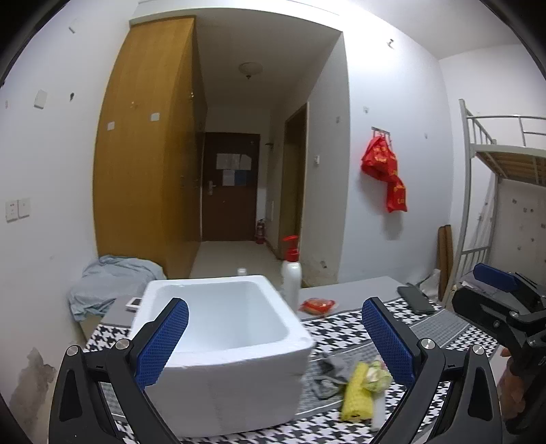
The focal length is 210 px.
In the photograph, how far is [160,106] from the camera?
106.3 cm

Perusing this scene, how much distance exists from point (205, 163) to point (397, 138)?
3186 millimetres

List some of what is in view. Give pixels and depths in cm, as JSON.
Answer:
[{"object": "houndstooth cloth", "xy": [345, 328], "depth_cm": 43.4}, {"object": "white foam box", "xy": [222, 345], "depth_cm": 31.7}, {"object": "yellow sponge cloth", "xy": [357, 396], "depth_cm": 22.0}, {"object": "grey sock", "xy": [328, 376], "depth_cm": 27.9}]

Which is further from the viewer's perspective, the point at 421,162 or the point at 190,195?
the point at 190,195

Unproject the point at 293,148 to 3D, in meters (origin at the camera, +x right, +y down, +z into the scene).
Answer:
(0.267, -1.254, 2.762)

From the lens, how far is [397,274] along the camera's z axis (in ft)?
5.758

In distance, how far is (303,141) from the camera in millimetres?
2263

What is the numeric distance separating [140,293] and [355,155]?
5.477 feet

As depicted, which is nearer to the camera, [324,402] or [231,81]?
[324,402]

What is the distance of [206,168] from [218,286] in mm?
3735

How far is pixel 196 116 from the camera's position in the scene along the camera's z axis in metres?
2.241

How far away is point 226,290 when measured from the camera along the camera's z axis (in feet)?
0.982

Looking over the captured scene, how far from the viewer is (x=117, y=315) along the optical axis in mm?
389

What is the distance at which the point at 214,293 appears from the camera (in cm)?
29.4

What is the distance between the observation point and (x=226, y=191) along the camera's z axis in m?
3.770

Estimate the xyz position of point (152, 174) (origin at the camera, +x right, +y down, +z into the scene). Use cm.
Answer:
(-80.5, -41.9, 117.0)

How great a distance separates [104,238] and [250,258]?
2.156m
